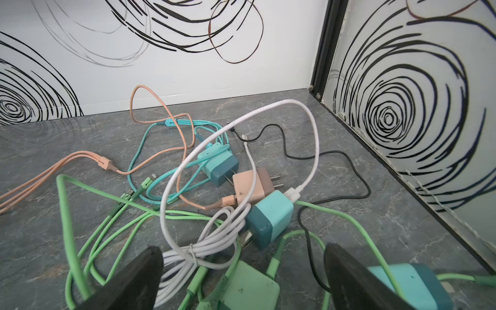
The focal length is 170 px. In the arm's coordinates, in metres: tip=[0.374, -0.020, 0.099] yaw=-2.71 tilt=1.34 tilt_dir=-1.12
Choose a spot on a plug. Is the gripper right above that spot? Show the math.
Plug: at (269, 215)
Where the gripper would land: (245, 290)
Gap right in the image ~ 0.024 m
Gap up in the image ~ 0.050 m
Image right, in the arm's axes = (cos(yaw), sin(yaw)) = (cos(-2.71), sin(-2.71)) = (-0.908, -0.418)
Image up, in the arm's axes = (-sin(yaw), cos(yaw)) = (0.418, -0.908)
Move = gap right * image right + gap up * image up = 0.024 * (-0.908, -0.418) + 0.050 * (0.418, -0.908) = (-0.001, -0.055) m
Goal = tip + move = (0.374, -0.020) + (-0.001, -0.055) = (0.373, -0.075) m
Length of the move = sqrt((-0.001)**2 + (-0.055)**2) = 0.055 m
Lined up (within 0.02 m)? 0.055 >= 0.02, so no
